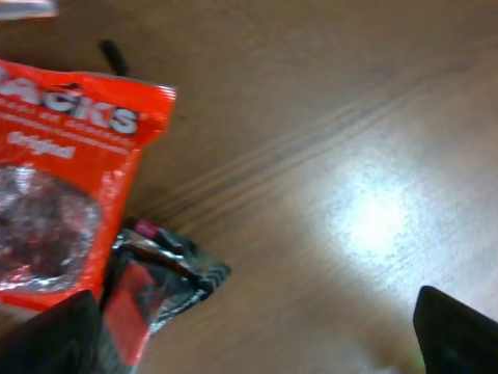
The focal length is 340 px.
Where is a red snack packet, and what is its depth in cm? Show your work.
Position in the image: (54, 130)
Opposite edges: (14, 304), (61, 72)
Apparent size = sqrt((61 - 14)**2 + (304 - 72)**2) = 237 px
True size ~ 13.9 cm
Depth = focal length * true size / apparent size = 340 * 13.9 / 237 = 19.9 cm
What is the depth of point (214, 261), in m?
0.240
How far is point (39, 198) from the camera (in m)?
0.191
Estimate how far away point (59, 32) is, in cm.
20.5
